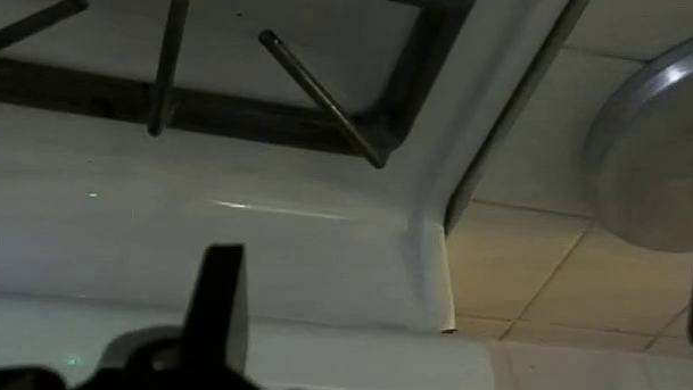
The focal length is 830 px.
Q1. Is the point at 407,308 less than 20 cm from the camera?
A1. no

